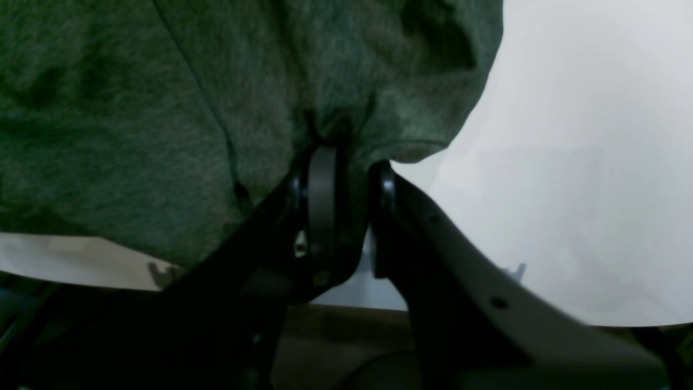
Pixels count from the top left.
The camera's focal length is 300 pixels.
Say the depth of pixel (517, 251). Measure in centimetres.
14.6 centimetres

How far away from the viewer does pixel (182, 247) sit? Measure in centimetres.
12.9 centimetres

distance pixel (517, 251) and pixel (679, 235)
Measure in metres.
0.088 metres

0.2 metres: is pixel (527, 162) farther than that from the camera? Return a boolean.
false

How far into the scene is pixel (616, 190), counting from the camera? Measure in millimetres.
135 millimetres

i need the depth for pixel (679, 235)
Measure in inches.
5.9 inches

